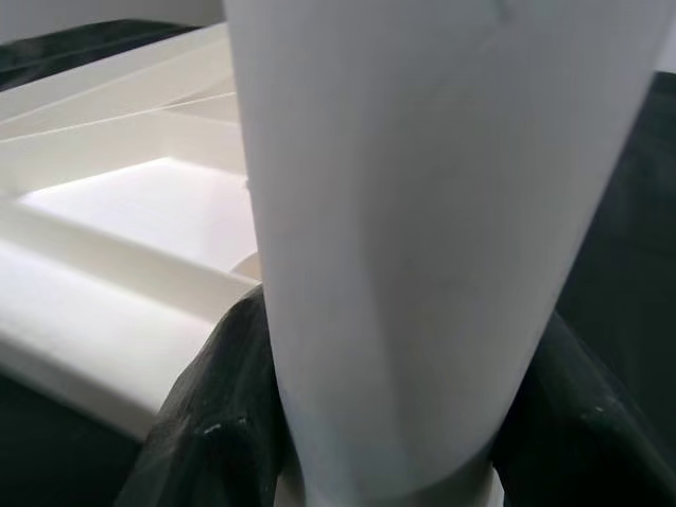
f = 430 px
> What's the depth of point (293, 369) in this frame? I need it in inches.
2.4
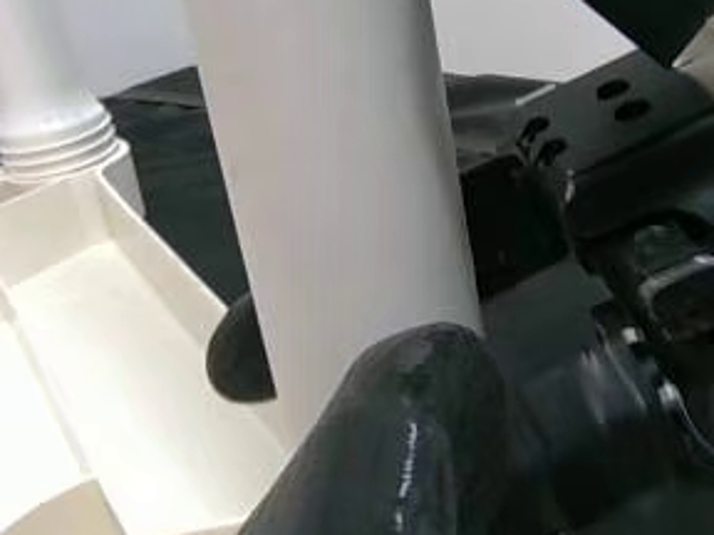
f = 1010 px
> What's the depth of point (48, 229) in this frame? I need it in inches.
17.4
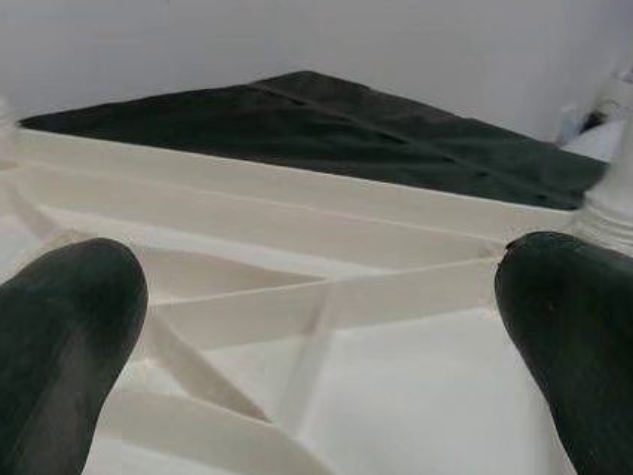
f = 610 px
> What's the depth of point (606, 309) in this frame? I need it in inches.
3.1
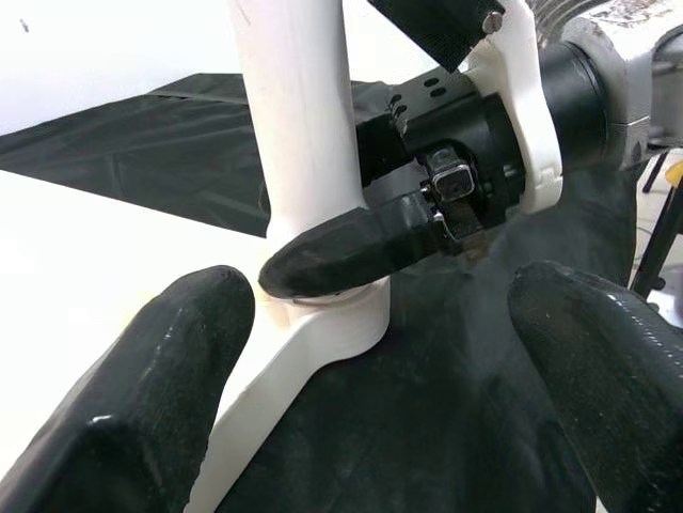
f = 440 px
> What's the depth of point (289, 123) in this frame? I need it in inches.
6.1
